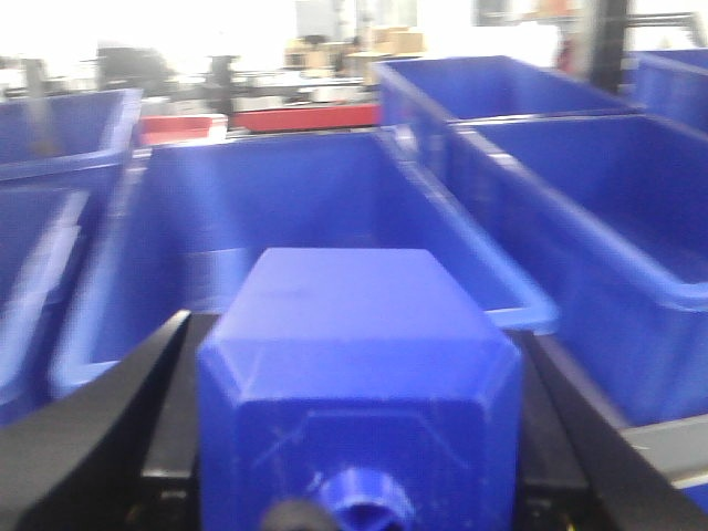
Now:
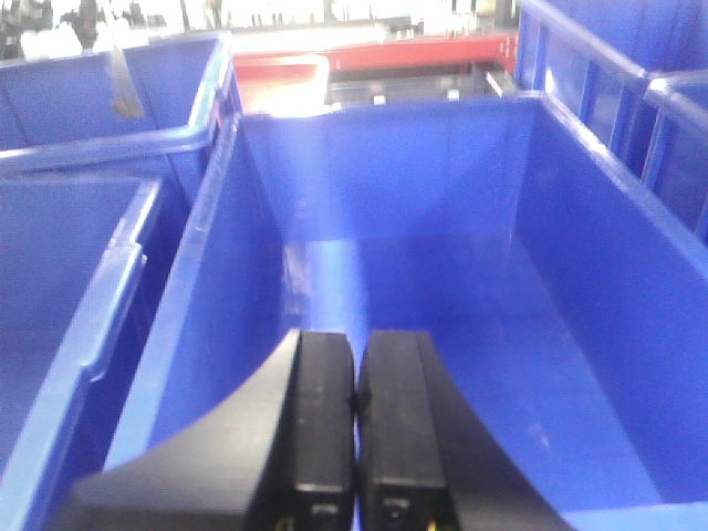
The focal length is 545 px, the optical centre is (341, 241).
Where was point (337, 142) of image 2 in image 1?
[230, 166]
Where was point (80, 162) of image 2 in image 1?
[17, 177]
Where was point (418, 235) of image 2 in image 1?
[299, 241]
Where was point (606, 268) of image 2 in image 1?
[419, 243]
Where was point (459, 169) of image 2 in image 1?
[326, 187]
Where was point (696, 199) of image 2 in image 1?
[488, 201]
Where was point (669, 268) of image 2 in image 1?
[445, 230]
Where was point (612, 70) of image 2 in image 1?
[437, 116]
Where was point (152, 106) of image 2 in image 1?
[70, 147]
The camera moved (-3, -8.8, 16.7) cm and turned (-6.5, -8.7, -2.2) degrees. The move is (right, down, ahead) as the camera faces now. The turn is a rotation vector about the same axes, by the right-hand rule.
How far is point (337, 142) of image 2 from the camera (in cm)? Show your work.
Same point in image 1: (230, 166)
Lens distortion: small
Without the rotation = (230, 166) rotated by (6.5, 8.7, 2.2) degrees = (317, 101)
Parallax in y = 101 − 142 = -41 px
Pixels from centre = 101 − 241 = -140 px
Depth = (focal length × move down − pixels from centre × move ahead) / parallax = (545 × (-8.8) − (-140) × 16.7) / (-41) = (-4796 − (-2338)) / (-41) = -2458 / (-41) = 60.0 cm
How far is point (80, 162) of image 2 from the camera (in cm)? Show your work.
Same point in image 1: (17, 177)
Lens distortion: small
Without the rotation = (17, 177) rotated by (6.5, 8.7, 2.2) degrees = (119, 110)
Parallax in y = 110 − 162 = -52 px
Pixels from centre = 110 − 241 = -131 px
Depth = (focal length × move down − pixels from centre × move ahead) / parallax = (545 × (-8.8) − (-131) × 16.7) / (-52) = (-4796 − (-2187.7)) / (-52) = -2608.3 / (-52) = 50.2 cm
